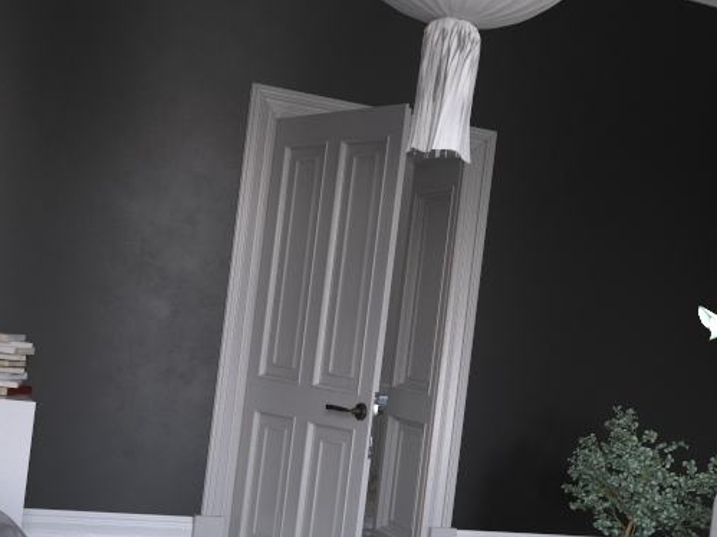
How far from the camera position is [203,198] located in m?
6.46

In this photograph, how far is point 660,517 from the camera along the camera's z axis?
6295 mm

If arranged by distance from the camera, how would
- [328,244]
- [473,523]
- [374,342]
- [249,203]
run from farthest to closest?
[473,523]
[249,203]
[328,244]
[374,342]

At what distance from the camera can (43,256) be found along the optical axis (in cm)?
619

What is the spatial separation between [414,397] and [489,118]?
1.61 meters

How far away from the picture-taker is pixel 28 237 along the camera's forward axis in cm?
617

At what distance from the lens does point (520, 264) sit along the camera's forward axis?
23.3 feet

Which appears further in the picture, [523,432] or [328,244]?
[523,432]

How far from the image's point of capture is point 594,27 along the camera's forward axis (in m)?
7.26

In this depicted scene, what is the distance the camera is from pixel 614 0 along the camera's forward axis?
731 centimetres

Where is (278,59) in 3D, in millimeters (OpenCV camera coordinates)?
(-403, -1058, 6603)

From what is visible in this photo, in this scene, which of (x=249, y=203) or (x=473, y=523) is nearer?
(x=249, y=203)

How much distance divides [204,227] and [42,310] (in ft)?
2.90

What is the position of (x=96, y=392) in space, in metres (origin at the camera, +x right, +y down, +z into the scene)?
(-1.26, 0.61, 6.27)

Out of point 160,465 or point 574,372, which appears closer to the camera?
point 160,465

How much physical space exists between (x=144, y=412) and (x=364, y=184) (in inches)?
62.7

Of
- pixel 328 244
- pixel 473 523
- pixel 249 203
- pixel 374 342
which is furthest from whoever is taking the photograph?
pixel 473 523

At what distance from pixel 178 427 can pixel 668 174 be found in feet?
10.5

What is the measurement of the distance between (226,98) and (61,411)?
5.72ft

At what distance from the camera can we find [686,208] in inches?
295

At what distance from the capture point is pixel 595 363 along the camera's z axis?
7254mm

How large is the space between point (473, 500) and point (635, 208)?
194cm

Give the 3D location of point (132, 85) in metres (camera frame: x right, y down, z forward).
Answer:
(-1.09, -0.88, 6.35)
